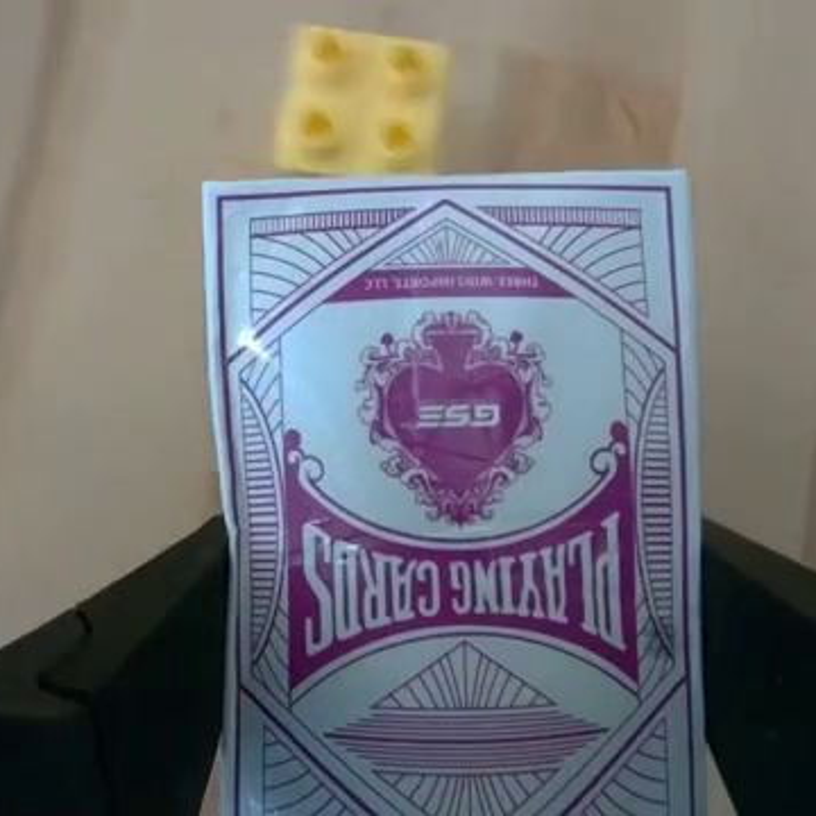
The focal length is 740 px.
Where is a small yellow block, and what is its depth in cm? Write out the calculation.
Position in the image: (361, 112)
Edges: (284, 96), (439, 116)
Span in the image = √((439 − 284)² + (116 − 96)²) = 156 px
Physical span ≈ 3.1 cm
Distance from the camera = focal length × physical span ÷ span in the image = 740 × 3.1 ÷ 156 = 14.7 cm
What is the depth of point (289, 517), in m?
0.09
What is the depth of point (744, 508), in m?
0.16
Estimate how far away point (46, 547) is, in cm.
15.5
